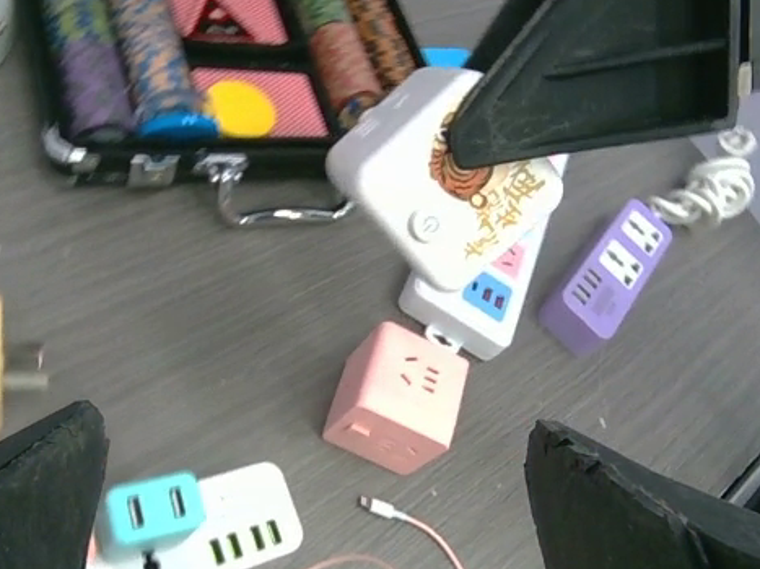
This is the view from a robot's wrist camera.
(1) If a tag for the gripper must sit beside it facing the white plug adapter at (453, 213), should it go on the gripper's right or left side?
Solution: Right.
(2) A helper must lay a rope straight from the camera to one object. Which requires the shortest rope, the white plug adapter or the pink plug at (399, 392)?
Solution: The white plug adapter.
